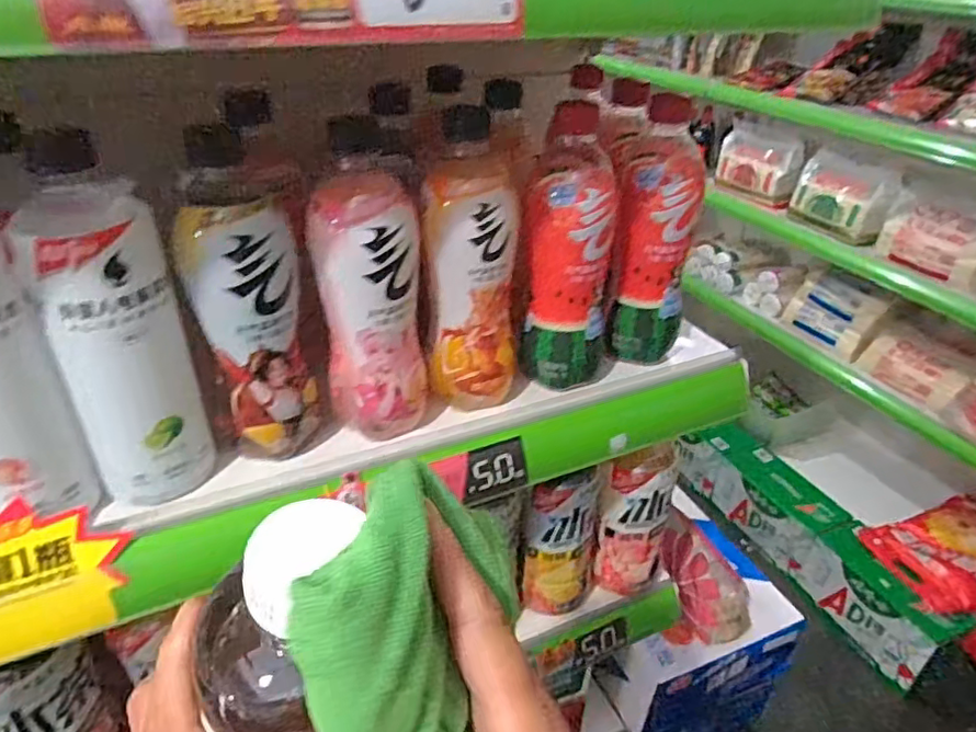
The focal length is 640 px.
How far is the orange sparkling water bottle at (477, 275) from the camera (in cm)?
45.2
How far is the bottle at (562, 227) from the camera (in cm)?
47.0
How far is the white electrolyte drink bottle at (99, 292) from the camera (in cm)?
36.5
